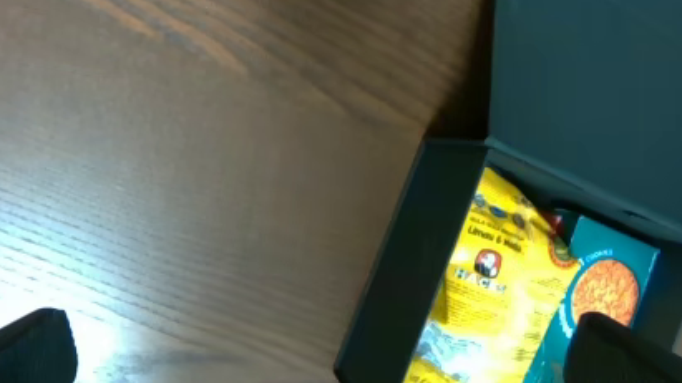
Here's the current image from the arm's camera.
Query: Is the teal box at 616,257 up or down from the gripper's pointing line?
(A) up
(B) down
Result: (B) down
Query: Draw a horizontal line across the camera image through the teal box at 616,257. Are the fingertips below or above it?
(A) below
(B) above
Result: (A) below
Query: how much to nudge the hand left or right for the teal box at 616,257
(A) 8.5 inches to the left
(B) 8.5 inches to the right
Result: (B) 8.5 inches to the right
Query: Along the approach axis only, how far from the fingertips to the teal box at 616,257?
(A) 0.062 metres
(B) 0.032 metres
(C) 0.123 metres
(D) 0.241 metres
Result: (D) 0.241 metres
